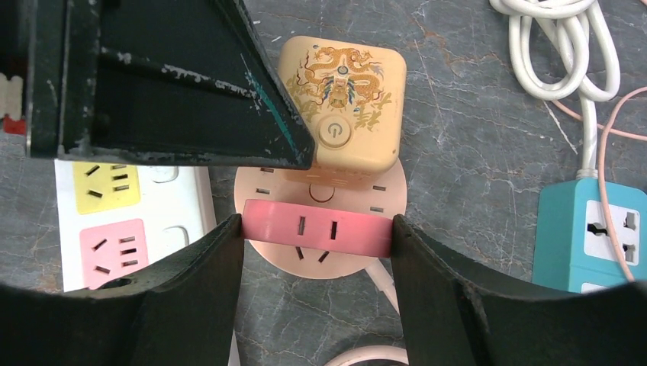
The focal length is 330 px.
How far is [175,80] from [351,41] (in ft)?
0.60

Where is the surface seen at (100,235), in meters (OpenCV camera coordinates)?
(-0.119, 0.027, 0.176)

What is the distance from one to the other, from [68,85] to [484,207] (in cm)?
23.0

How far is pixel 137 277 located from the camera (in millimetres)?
80

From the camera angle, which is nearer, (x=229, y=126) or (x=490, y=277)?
(x=490, y=277)

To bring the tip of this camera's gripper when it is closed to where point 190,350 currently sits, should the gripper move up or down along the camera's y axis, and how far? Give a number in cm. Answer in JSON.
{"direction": "down", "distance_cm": 2.5}

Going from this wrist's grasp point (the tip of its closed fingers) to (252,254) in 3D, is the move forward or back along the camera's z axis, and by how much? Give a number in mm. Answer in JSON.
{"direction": "forward", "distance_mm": 59}

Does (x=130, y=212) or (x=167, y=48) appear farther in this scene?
(x=130, y=212)

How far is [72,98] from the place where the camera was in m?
0.07

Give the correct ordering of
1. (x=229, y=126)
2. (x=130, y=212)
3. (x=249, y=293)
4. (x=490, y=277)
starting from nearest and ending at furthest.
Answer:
1. (x=490, y=277)
2. (x=229, y=126)
3. (x=130, y=212)
4. (x=249, y=293)

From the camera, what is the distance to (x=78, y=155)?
69mm

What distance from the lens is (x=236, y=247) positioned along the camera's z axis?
0.417 ft

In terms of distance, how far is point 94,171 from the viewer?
0.18 meters

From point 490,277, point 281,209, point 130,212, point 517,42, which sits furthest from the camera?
point 517,42

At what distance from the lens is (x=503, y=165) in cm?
23.1

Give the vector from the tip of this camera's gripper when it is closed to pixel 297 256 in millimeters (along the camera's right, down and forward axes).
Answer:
(-12, 23, 32)

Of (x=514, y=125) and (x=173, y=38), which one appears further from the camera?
(x=514, y=125)

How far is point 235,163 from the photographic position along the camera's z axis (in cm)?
10.6

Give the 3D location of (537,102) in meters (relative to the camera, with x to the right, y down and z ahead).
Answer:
(0.159, -0.060, 0.242)

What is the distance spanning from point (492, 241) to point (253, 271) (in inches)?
6.24

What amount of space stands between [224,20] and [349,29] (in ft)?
0.56

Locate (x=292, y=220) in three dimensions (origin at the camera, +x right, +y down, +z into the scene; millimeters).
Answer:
(-11, 14, 128)

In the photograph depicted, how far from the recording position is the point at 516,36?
232 millimetres

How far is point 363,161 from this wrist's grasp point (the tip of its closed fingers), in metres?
0.04

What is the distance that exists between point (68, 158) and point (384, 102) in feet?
0.36

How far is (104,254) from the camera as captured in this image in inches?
6.86
